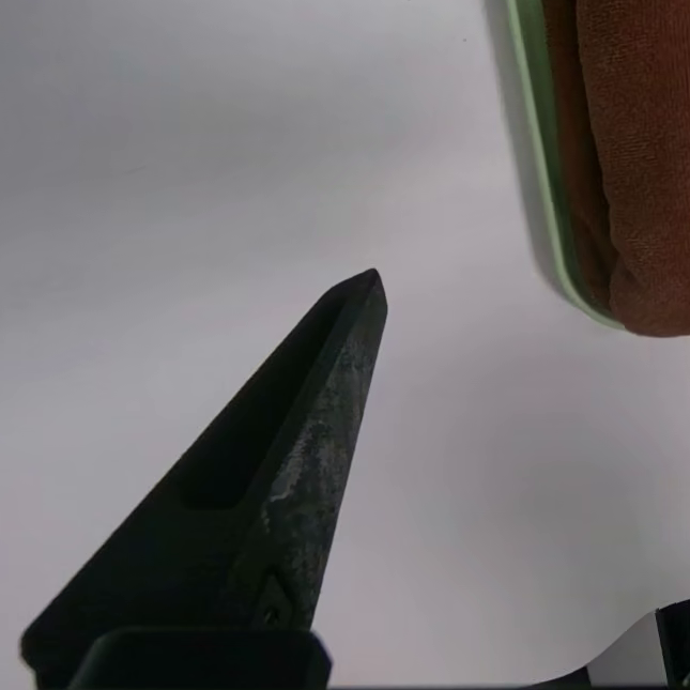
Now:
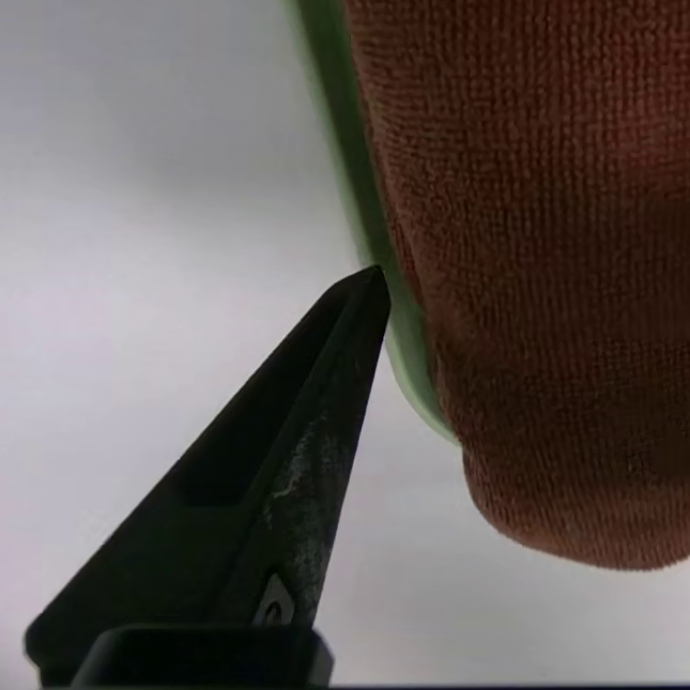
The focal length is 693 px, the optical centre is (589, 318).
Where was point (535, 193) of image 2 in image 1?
[679, 77]
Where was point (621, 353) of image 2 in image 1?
out of view
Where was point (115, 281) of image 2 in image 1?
[370, 229]
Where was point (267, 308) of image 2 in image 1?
[464, 240]
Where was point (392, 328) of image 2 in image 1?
[540, 248]
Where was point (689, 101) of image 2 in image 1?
out of view
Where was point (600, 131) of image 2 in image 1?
out of view
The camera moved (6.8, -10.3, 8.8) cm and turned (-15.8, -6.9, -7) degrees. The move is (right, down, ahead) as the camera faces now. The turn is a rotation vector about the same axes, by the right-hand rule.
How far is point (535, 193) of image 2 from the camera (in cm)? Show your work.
Match in image 1: (679, 77)
Lens distortion: small
Corrected for the turn = (679, 77) rotated by (15.8, 6.9, 7) degrees = (834, -156)
Parallax in y = -156 - 193 = -349 px
Pixels from centre = -156 - 318 = -474 px
Depth = (focal length * move down - pixels from centre * move ahead) / parallax = (693 * (-10.3) - (-474) * 8.8) / (-349) = (-7137.9 - (-4171.2)) / (-349) = -2966.7 / (-349) = 8.5 cm
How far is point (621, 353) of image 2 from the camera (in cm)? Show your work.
Match in image 1: out of view, so can't triangulate
Estimated depth ≈ 9.7 cm
